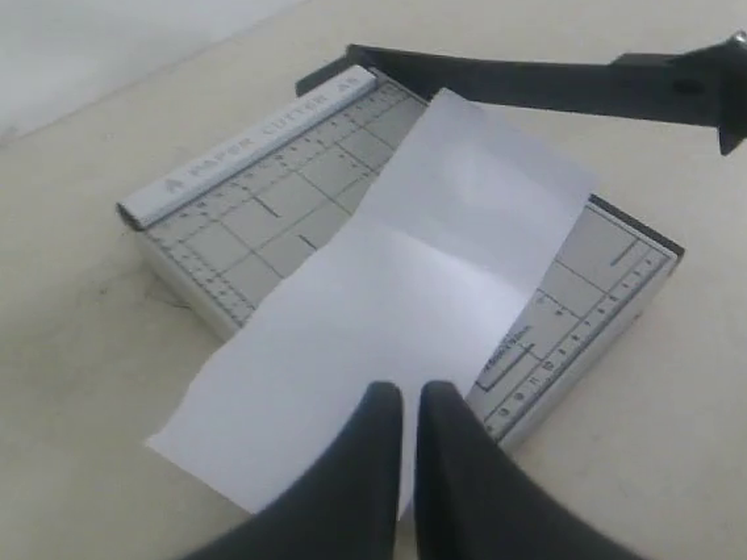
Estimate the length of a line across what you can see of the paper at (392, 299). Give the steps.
Real size ~ 23.3 cm
Opposite edges: (252, 510), (509, 126)
Size in pixels = sqrt((509 - 252)**2 + (510 - 126)**2) = 462 px
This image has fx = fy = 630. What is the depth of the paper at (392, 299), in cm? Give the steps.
Distance = focal length * real size / size in pixels = 630 * 23.3 / 462 = 31.8 cm
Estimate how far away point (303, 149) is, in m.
0.361
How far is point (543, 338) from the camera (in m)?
0.286
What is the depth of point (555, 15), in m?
0.504
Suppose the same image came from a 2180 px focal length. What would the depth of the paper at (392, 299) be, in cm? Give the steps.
Distance = focal length * real size / size in pixels = 2180 * 23.3 / 462 = 109.9 cm
